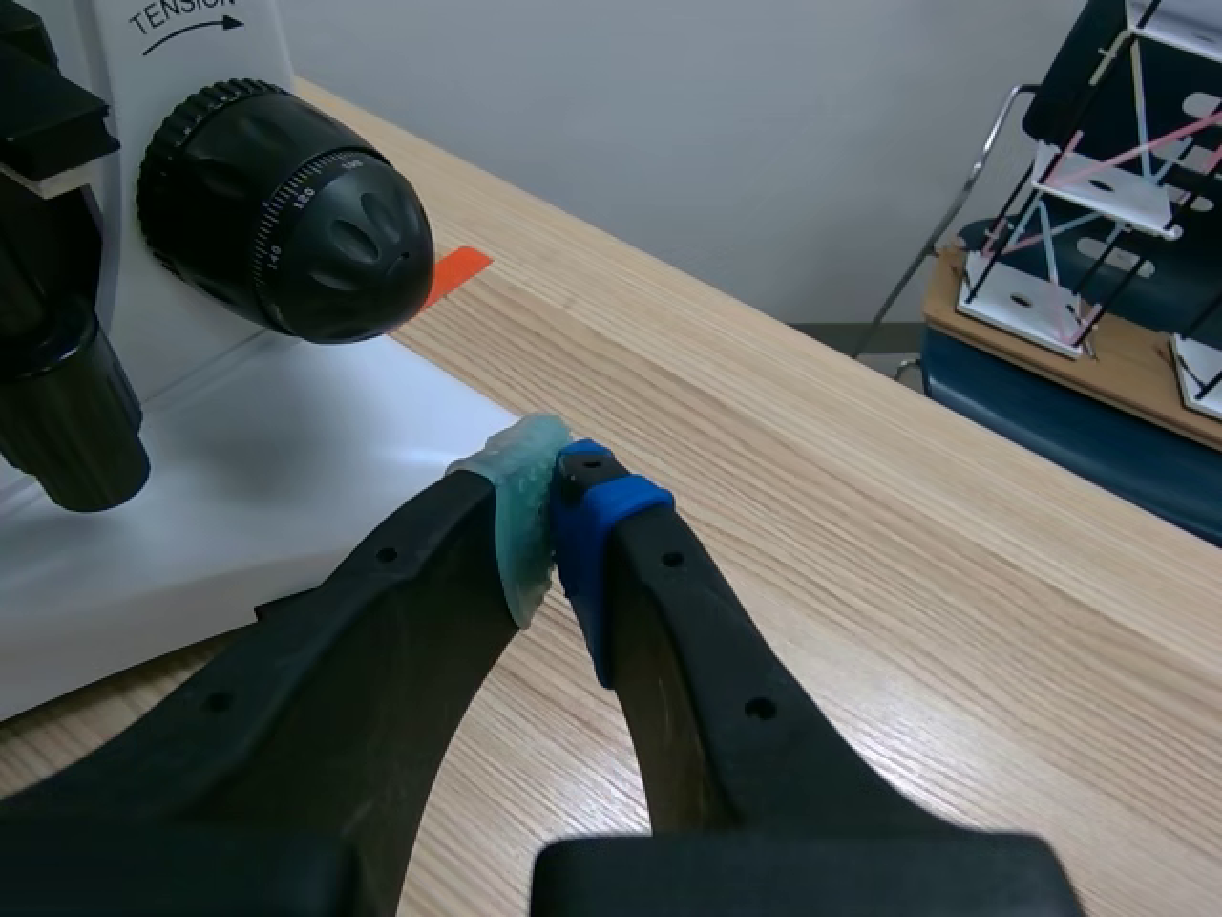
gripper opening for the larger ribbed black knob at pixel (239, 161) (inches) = 2.8
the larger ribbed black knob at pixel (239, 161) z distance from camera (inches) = 6.5
